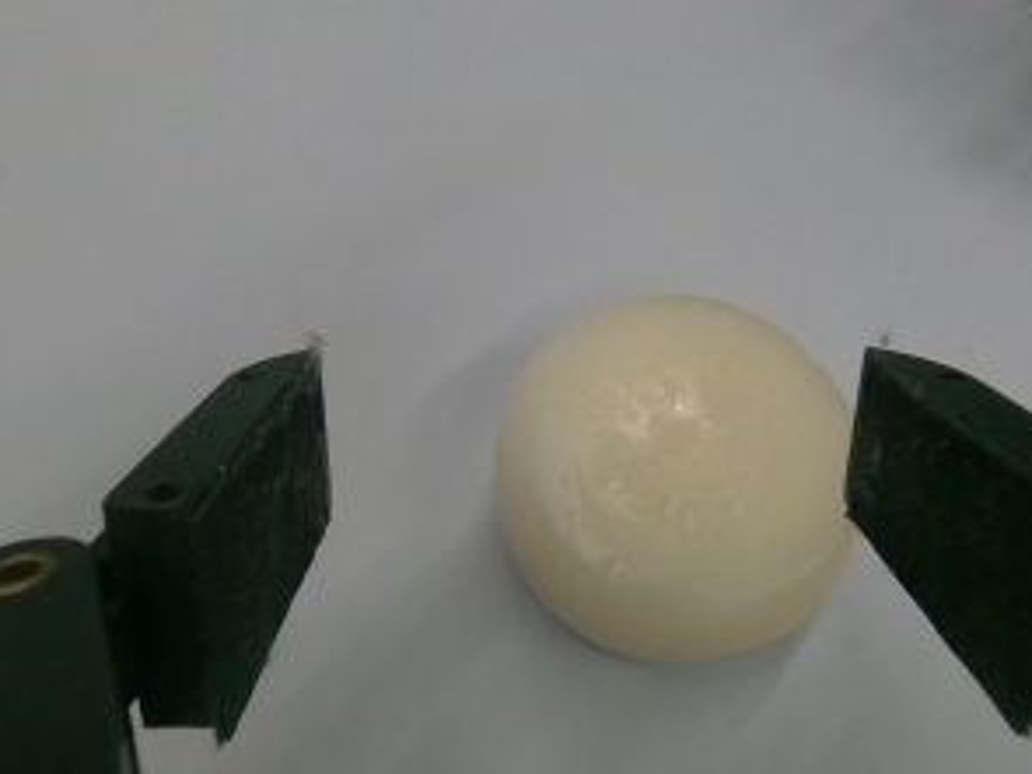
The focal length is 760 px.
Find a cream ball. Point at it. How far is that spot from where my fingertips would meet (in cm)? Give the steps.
Where the fingertips would meet: at (575, 404), depth ≈ 11.4 cm
Cream ball: at (673, 443), depth ≈ 13.0 cm
Ahead = object depth − fingertip depth = 13.0 − 11.4 = 1.6 cm
Right of the fingertips ≈ 1.8 cm
Down from the fingertips ≈ 0.8 cm
Distance = √(ahead² + right² + down²) = √(1.6² + 1.8² + 0.8²) = 2.5 cm
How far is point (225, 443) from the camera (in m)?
0.077
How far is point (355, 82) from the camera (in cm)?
22.8
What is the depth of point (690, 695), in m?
0.141
